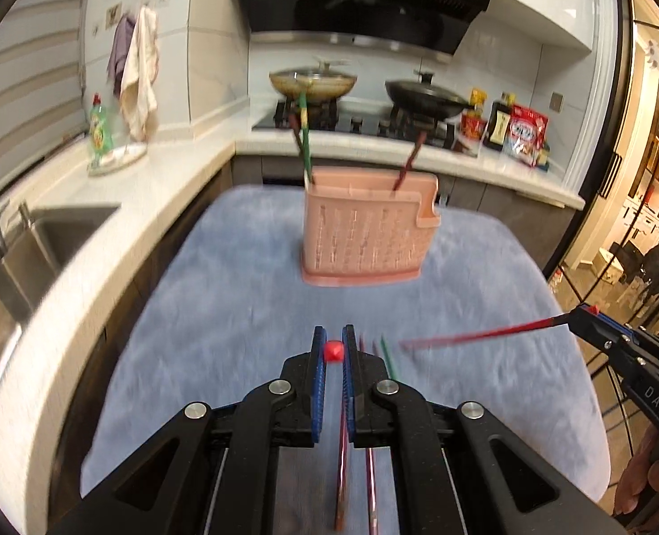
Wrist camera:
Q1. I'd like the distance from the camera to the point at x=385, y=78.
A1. 103.0 cm

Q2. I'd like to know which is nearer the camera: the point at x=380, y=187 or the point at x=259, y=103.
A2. the point at x=380, y=187

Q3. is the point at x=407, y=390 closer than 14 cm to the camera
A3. yes

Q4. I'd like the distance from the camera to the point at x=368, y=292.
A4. 39.2 cm

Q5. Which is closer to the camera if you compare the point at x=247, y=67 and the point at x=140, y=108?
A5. the point at x=140, y=108

